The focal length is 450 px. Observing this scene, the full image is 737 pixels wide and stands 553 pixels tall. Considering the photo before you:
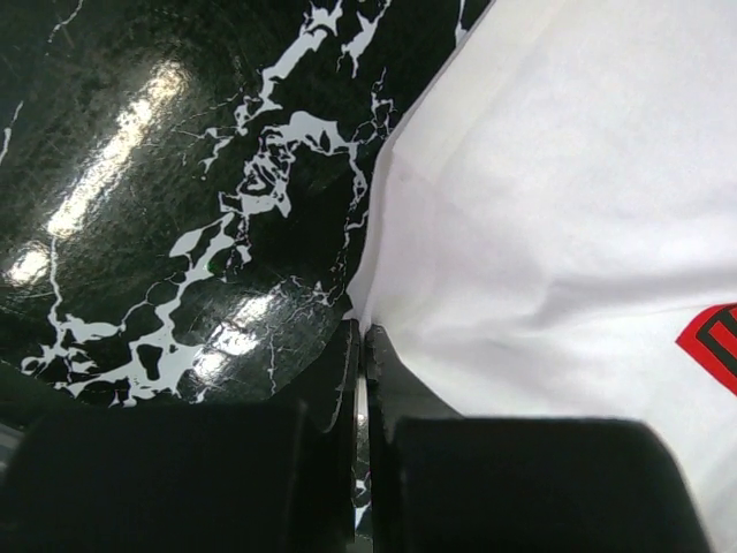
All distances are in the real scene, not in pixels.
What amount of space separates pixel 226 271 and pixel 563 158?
0.161m

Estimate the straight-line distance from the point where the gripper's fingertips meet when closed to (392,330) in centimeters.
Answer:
6.1

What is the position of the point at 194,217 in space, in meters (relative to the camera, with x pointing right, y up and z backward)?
(-0.070, 0.025, -0.178)

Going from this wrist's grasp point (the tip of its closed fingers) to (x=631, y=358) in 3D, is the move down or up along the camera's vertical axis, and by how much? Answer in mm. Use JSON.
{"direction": "down", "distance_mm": 23}

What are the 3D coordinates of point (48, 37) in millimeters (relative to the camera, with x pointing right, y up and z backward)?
(-108, 81, -149)

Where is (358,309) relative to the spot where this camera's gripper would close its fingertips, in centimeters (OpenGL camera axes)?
(-0.3, 0.6, -5.3)

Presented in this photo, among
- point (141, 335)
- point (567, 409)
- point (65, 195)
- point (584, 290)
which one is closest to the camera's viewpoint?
point (65, 195)

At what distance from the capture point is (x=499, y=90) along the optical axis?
0.194 meters

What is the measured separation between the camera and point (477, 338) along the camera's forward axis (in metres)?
0.217

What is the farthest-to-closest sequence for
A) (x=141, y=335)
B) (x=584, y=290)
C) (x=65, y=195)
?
1. (x=584, y=290)
2. (x=141, y=335)
3. (x=65, y=195)

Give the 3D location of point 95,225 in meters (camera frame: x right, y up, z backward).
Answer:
(-0.105, 0.021, -0.170)

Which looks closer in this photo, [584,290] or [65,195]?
[65,195]

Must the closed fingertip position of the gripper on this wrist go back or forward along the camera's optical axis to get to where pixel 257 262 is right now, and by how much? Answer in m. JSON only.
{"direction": "forward", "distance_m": 0.041}

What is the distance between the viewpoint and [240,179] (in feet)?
0.583

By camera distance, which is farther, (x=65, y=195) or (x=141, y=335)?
(x=141, y=335)

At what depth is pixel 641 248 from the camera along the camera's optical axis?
0.734 feet

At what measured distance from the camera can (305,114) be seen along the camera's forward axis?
176mm

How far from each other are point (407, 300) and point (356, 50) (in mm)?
107

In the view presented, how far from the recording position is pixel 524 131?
0.202 metres

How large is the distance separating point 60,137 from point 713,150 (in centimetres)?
28.8

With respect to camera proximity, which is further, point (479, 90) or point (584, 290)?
point (584, 290)

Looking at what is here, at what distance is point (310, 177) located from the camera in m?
0.184

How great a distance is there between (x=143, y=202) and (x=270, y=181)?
4.9 cm

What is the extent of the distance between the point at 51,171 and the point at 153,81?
49 mm

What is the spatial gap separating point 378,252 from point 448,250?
3.4 cm

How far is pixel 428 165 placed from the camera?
198 millimetres

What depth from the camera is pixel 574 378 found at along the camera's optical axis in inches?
9.18
